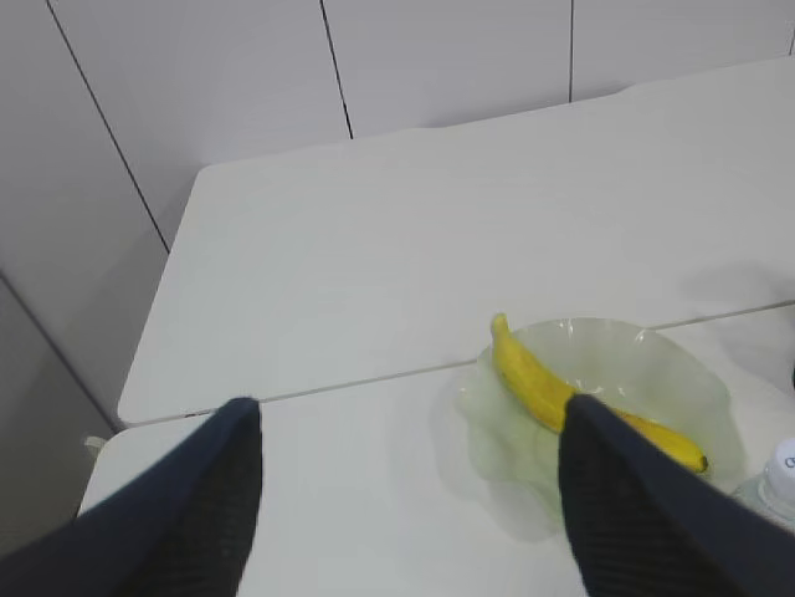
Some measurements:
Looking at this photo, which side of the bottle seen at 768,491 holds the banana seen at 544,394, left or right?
Left
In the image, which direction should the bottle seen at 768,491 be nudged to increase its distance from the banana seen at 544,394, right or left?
Right
